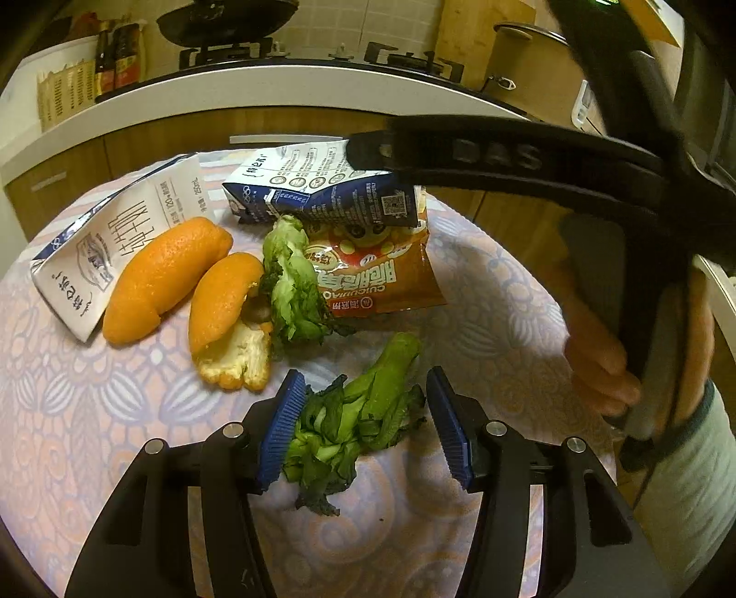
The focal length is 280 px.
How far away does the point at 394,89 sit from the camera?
0.255m

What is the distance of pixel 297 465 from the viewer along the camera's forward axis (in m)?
0.099

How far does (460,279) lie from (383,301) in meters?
0.077

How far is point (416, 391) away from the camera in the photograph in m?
0.125

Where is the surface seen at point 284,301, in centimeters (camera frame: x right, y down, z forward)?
(-3.7, -0.2, 12.3)

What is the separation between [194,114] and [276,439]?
37.3 cm

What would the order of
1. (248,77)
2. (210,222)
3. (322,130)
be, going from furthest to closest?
(322,130) > (248,77) > (210,222)

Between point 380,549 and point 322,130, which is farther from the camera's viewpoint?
point 322,130

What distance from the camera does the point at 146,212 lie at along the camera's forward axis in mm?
128

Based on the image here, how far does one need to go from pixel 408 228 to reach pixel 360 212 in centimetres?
3.2

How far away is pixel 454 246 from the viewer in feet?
0.718

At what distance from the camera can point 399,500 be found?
9.9 cm

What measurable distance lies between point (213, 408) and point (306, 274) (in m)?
0.077

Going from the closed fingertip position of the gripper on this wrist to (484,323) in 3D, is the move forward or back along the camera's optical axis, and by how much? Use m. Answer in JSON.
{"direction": "forward", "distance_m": 0.039}

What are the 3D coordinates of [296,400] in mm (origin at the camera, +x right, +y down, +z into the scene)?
(-28, 37, 104)

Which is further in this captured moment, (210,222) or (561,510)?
(210,222)

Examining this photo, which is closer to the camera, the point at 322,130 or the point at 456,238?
the point at 456,238

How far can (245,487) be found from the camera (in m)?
0.061

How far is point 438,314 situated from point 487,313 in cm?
3.8

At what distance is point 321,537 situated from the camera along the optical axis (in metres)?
0.084

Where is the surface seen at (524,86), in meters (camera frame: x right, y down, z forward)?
(0.323, -0.452, 0.383)

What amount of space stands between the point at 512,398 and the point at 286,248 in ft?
0.481

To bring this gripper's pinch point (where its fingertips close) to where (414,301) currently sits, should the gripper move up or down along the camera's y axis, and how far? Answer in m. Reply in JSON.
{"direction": "up", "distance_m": 0.037}

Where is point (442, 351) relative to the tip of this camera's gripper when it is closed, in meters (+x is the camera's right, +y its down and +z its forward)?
(0.041, -0.010, 0.019)

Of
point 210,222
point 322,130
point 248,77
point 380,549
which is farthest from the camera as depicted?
point 322,130

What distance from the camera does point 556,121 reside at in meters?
0.408

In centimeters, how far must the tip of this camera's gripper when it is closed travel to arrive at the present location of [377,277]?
5.5
